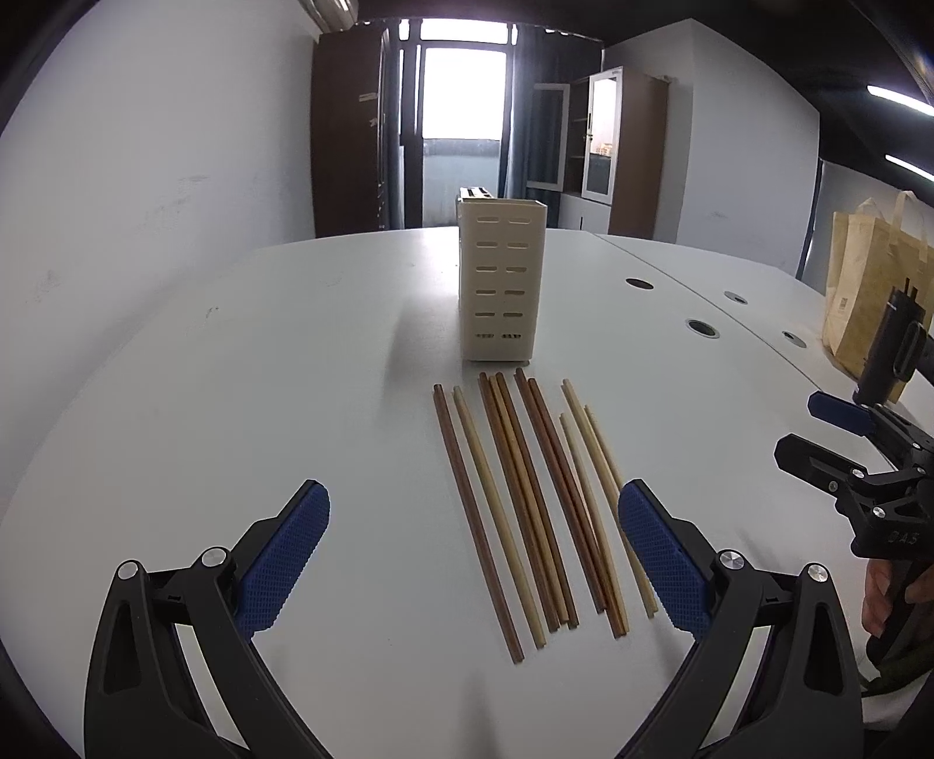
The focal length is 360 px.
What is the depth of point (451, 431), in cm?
27.6
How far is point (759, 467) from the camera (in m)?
0.238
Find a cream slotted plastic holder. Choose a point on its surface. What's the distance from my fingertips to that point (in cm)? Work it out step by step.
Where the fingertips would meet: pixel (473, 479), depth ≈ 13.1 cm
Cream slotted plastic holder: pixel (501, 279), depth ≈ 31.3 cm
Ahead = object depth - fingertip depth = 31.3 - 13.1 = 18.2 cm
Right of the fingertips ≈ 2.5 cm
Down from the fingertips ≈ -13.0 cm
Total distance = sqrt(ahead^2 + right^2 + down^2) = sqrt(18.2^2 + 2.5^2 + (-13.0)^2) = 22.5 cm
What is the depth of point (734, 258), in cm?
98.9
